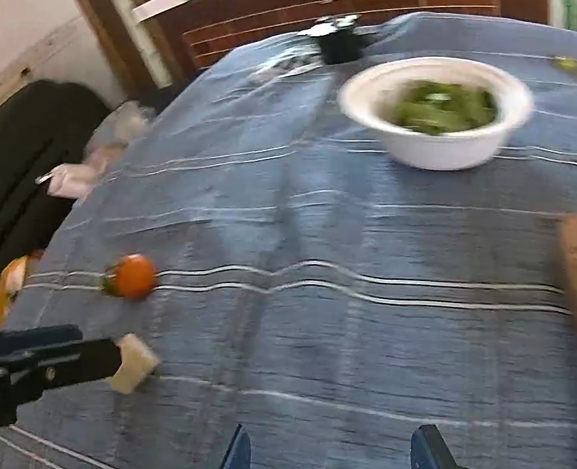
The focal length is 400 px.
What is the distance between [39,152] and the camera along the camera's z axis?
1084mm

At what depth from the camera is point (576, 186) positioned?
254 millimetres

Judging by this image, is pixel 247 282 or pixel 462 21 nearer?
pixel 247 282

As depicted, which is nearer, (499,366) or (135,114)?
(499,366)

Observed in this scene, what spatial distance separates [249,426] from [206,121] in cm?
38.1

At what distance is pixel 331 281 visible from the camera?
0.248m

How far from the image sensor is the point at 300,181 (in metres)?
0.334

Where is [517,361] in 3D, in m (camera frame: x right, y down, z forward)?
(0.123, 0.063, 0.180)

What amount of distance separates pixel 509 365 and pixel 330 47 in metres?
0.449

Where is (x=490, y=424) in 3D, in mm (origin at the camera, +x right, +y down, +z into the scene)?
(100, 90, 162)

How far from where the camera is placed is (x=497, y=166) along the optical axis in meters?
0.290

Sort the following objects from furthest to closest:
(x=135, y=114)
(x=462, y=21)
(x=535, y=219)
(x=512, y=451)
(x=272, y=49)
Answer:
1. (x=135, y=114)
2. (x=272, y=49)
3. (x=462, y=21)
4. (x=535, y=219)
5. (x=512, y=451)

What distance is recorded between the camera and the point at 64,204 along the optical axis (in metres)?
1.077

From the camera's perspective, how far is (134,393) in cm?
24.2

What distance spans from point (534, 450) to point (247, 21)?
50.38 inches

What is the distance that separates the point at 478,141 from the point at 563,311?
133 mm

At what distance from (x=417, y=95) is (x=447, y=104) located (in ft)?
0.116

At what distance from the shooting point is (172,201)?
1.245ft

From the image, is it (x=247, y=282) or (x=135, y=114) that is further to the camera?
(x=135, y=114)

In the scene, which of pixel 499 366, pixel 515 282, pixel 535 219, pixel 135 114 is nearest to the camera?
pixel 499 366

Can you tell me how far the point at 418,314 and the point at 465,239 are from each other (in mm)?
67

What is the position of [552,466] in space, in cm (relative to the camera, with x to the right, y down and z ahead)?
(12.7, 10.4, 13.5)

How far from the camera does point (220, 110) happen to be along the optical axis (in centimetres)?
48.8
